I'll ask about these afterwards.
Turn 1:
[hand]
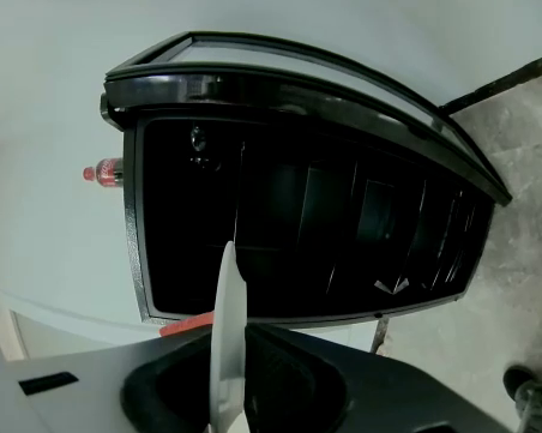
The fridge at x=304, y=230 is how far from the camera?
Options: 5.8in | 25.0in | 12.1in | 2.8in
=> 25.0in
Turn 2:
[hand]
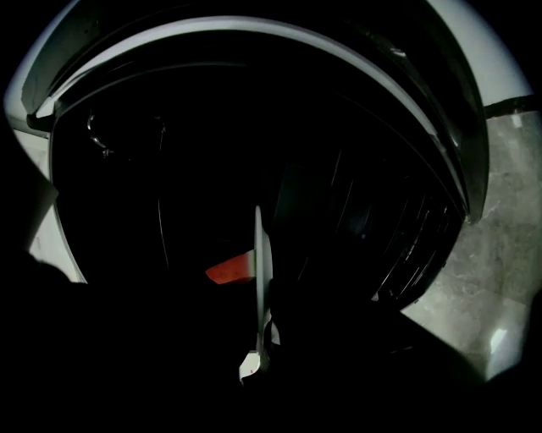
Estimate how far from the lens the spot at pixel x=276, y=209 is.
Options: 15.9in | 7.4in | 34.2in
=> 15.9in
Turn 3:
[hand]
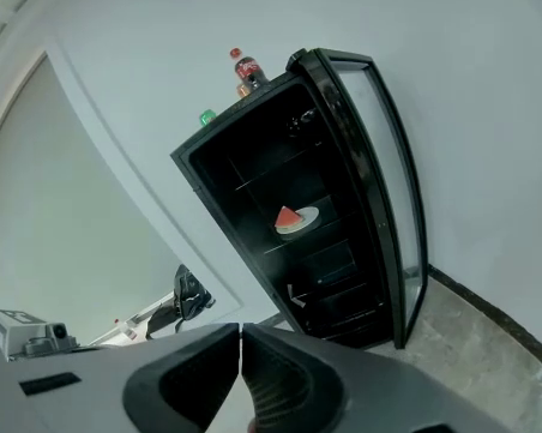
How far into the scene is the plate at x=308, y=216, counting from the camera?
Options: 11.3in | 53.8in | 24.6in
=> 24.6in
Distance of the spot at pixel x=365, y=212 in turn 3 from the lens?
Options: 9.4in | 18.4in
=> 18.4in
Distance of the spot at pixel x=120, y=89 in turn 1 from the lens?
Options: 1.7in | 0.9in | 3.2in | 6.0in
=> 6.0in
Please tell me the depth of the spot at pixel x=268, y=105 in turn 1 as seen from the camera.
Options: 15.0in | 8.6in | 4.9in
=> 8.6in
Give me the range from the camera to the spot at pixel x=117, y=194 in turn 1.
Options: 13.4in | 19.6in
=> 19.6in
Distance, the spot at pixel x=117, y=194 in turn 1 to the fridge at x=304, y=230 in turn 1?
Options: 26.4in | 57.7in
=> 26.4in
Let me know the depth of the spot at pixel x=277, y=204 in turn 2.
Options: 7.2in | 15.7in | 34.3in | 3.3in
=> 15.7in
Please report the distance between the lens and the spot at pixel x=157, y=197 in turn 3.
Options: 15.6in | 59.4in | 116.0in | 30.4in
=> 30.4in
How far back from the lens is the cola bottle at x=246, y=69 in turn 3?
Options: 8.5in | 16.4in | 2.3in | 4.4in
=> 16.4in
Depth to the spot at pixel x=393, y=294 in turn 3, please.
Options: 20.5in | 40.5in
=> 20.5in
